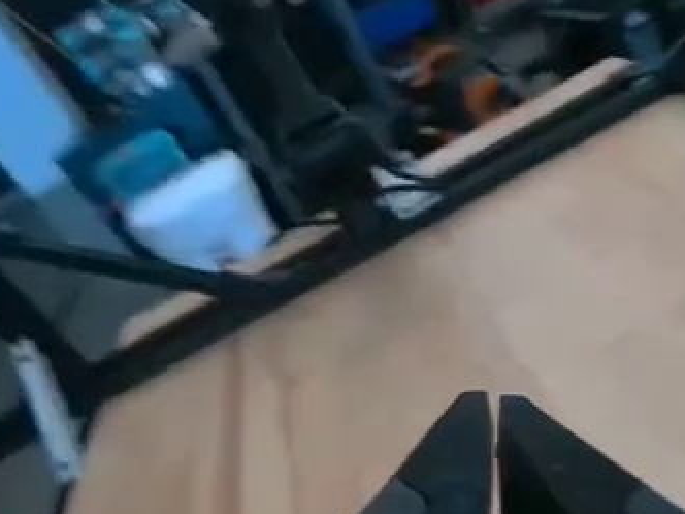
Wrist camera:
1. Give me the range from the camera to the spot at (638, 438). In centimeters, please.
37
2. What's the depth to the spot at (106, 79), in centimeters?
280
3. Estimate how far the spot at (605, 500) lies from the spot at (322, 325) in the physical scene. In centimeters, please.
61
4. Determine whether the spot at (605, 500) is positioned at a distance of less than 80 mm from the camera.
Yes
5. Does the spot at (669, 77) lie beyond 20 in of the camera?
Yes
